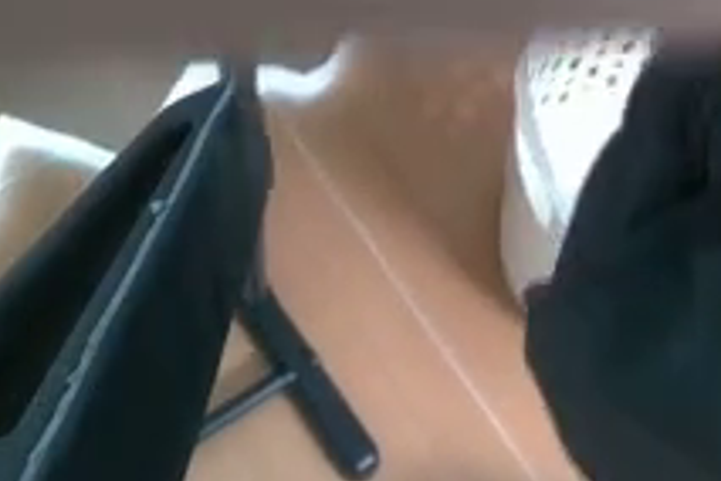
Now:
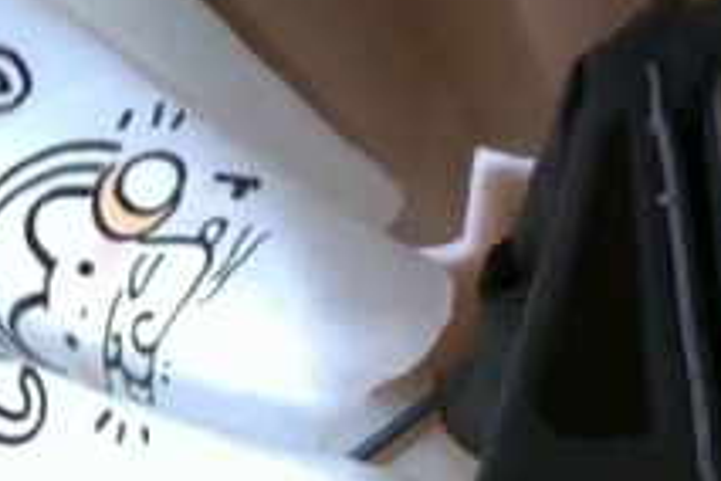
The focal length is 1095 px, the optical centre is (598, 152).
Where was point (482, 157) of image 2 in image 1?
[7, 126]
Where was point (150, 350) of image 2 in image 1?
out of view
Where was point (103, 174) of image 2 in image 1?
out of view
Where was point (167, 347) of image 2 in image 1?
out of view
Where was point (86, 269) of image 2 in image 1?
out of view
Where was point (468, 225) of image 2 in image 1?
out of view
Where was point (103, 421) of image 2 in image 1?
out of view
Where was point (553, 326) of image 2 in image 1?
on the gripper
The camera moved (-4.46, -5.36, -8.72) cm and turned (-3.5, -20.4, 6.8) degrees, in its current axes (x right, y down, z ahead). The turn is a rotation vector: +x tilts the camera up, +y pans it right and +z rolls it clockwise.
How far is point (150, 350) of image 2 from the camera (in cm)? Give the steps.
In image 1: out of view, so can't triangulate
Estimated depth ≈ 59.7 cm
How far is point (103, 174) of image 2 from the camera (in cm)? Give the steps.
In image 1: out of view, so can't triangulate
Estimated depth ≈ 50.3 cm
